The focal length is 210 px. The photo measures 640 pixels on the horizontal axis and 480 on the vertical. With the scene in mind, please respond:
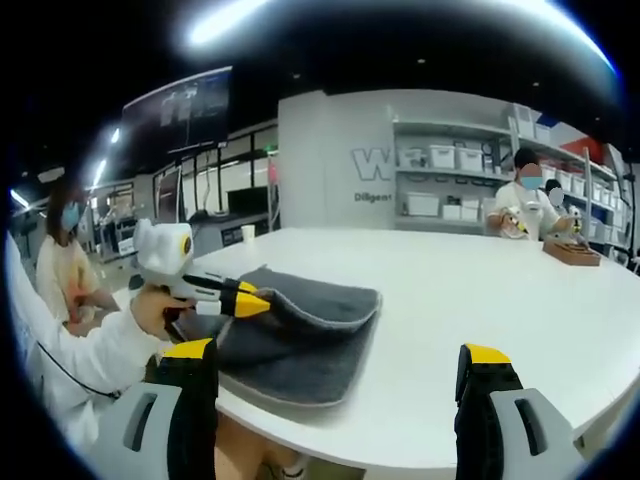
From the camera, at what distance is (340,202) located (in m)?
3.085

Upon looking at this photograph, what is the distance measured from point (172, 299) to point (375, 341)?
0.961 ft

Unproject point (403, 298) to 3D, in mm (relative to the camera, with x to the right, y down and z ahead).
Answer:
(161, 110, 432)

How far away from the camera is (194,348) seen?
0.277ft

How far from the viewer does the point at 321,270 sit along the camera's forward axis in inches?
24.32

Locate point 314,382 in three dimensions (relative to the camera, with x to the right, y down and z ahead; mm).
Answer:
(-18, 160, 214)

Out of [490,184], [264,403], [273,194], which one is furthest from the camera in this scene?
[273,194]

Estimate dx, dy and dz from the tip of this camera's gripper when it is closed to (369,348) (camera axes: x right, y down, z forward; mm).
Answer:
(49, 96, 161)

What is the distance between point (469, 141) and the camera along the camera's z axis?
219.8 centimetres

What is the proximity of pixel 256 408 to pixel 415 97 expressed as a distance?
3.516m

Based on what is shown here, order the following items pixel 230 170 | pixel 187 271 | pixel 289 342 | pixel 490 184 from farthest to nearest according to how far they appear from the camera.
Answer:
1. pixel 230 170
2. pixel 490 184
3. pixel 289 342
4. pixel 187 271

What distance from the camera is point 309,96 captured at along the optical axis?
9.233 feet

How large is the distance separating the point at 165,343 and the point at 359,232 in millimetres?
1064

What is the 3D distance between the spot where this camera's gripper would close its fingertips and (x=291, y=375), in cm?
15.5

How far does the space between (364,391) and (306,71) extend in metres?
3.380

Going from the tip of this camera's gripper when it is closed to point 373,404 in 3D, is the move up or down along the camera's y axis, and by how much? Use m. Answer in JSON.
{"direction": "down", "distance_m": 0.122}

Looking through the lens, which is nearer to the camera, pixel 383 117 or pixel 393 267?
pixel 393 267

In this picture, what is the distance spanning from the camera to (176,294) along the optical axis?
0.198 m

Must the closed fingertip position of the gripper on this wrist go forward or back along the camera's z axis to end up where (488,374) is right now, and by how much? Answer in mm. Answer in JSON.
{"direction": "back", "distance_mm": 72}

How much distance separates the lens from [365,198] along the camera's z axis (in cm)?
293.5

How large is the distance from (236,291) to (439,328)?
32.6 centimetres

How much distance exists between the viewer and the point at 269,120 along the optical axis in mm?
3408

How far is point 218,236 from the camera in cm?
236.9

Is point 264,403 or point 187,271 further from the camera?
point 187,271

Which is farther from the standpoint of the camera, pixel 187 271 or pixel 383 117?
pixel 383 117

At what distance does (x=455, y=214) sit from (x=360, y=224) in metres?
1.358

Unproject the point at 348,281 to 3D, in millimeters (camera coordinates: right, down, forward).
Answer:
(48, 86, 536)
